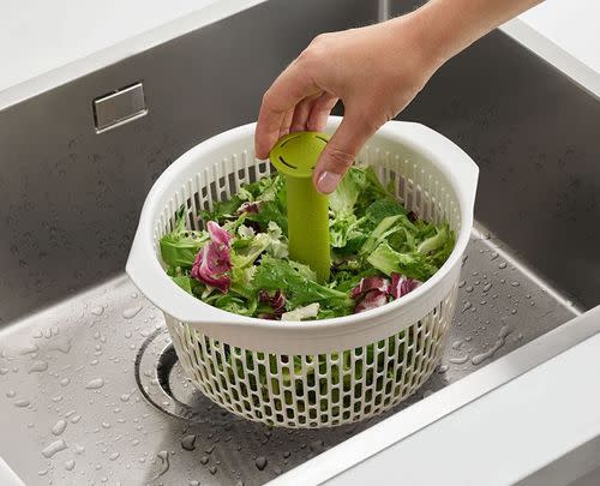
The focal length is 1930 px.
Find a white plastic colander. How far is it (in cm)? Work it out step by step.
Position in the image: (318, 347)
Endpoints: (172, 337), (467, 239)
Span in the image = sqrt((467 - 172)^2 + (337 - 239)^2) = 311 px
True span ≈ 22.3 cm
Depth = focal length * true span / span in the image = 1930 * 22.3 / 311 = 138.4 cm
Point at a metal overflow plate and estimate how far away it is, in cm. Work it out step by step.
Position in the image: (119, 107)
Endpoints: (94, 121), (143, 94)
Span in the image = sqrt((143 - 94)^2 + (121 - 94)^2) = 56 px
True span ≈ 4.5 cm
Depth = focal length * true span / span in the image = 1930 * 4.5 / 56 = 155.1 cm
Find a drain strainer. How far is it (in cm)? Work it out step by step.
Position in the image: (171, 382)
Endpoints: (142, 345), (211, 421)
Span in the image = sqrt((211 - 142)^2 + (421 - 345)^2) = 103 px
True span ≈ 8.1 cm
Depth = focal length * true span / span in the image = 1930 * 8.1 / 103 = 151.8 cm
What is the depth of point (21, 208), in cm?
151.9
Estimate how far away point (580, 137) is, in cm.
149.8
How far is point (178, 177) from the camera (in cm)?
143.6
